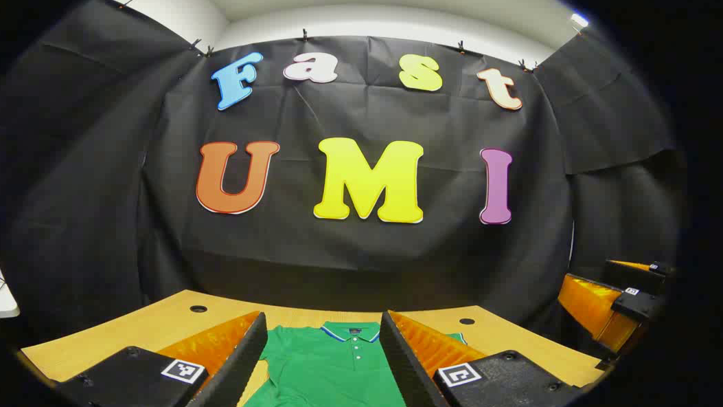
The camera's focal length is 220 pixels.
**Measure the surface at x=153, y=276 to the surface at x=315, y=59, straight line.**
1.105 m

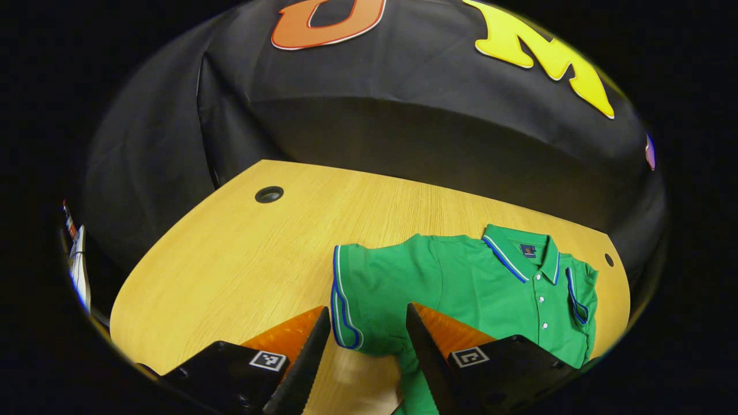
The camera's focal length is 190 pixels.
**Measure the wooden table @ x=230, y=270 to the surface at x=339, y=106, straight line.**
0.308 m

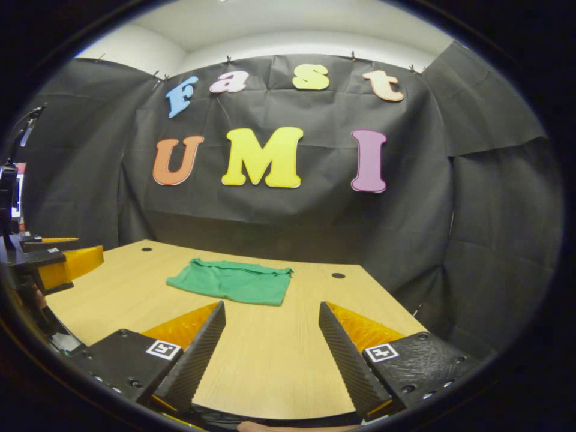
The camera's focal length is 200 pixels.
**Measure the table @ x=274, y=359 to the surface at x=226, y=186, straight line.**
0.755 m

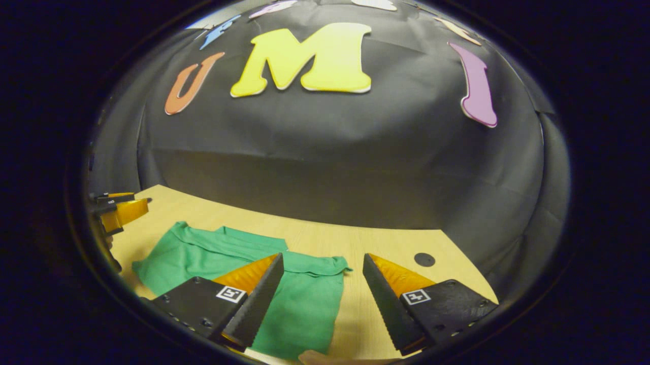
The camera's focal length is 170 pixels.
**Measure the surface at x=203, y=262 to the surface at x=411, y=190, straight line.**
0.456 m

